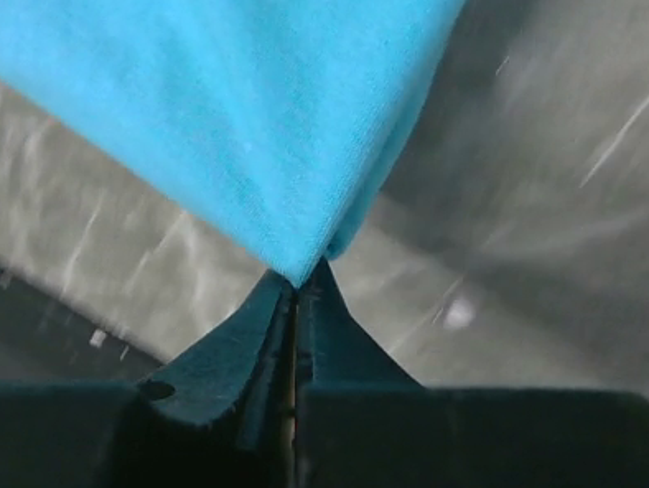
Looking through the camera, the point at (341, 272) is about 18.2cm away.
Looking through the camera, the point at (514, 442) is about 3.3cm away.
Looking through the camera, the point at (354, 368) is about 8.5cm away.
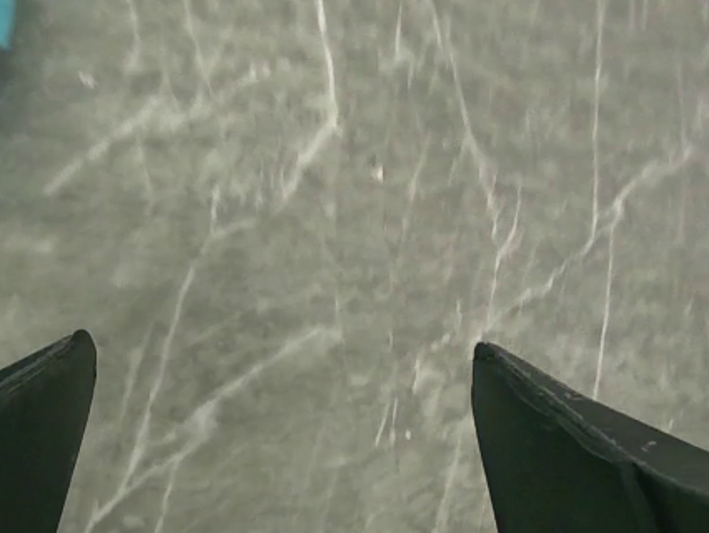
Looking through the camera, the point at (653, 367) is about 50.4cm away.
Looking through the camera, the point at (27, 180) is about 29.3cm away.
Looking through the camera, the point at (55, 95) is about 31.1cm away.
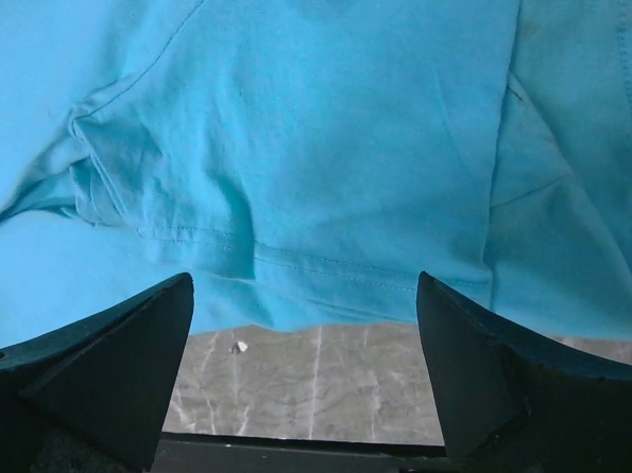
Looking through the camera, the point at (209, 395) is about 27.2cm away.
Looking through the camera, the point at (346, 265) is about 18.2cm away.
Looking through the camera, the point at (48, 40) is about 19.8cm away.
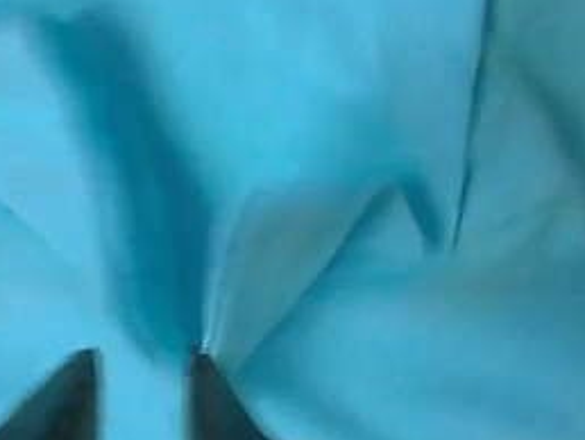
Looking through the camera, the point at (384, 275) is about 21.1cm away.
Looking through the camera, the point at (291, 103) is about 21.1cm away.
Looking through the camera, the point at (543, 343) is about 20.9cm away.
